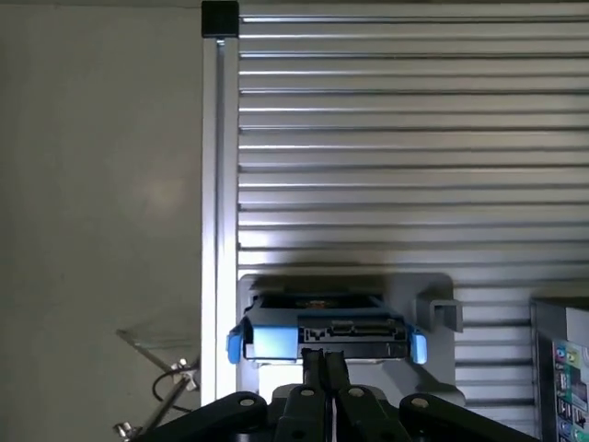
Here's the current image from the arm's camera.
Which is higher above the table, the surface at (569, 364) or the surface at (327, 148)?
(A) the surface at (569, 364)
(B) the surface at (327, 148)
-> A
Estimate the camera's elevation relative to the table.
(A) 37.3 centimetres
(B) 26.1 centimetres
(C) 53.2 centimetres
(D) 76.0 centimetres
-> A
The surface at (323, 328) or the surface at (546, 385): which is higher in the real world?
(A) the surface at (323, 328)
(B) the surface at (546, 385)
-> A
